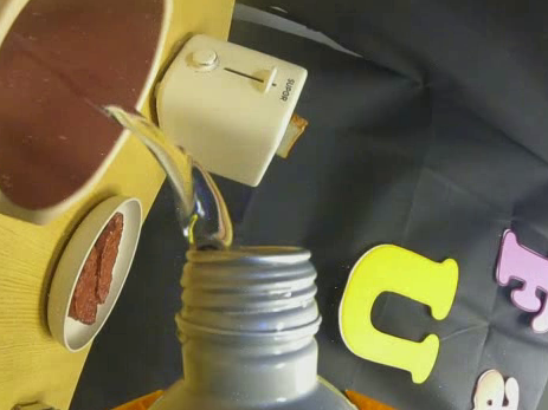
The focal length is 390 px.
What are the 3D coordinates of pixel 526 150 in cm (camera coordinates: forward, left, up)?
(112.0, -86.3, 23.9)

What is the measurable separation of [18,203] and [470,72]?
3.772 ft

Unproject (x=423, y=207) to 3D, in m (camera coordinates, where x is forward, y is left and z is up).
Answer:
(0.905, -0.366, 0.000)

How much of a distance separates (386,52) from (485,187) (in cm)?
51.2

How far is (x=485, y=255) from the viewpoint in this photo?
0.936 m

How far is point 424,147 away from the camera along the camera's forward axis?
0.967m

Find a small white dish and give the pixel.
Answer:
(91,272)

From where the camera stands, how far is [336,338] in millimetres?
744

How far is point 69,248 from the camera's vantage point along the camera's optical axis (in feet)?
1.054

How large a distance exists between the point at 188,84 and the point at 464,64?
862 mm

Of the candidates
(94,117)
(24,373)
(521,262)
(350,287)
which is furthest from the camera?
(521,262)

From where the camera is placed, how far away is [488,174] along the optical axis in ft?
3.360

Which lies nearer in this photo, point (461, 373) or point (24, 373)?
point (24, 373)

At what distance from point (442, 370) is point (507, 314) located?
29.7 cm

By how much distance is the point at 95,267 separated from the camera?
1.293ft

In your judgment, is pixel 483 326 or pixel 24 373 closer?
pixel 24 373

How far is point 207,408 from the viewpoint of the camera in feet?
0.251

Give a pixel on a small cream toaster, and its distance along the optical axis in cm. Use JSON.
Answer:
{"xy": [231, 108], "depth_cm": 41.6}

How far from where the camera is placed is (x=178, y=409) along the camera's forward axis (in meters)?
0.079
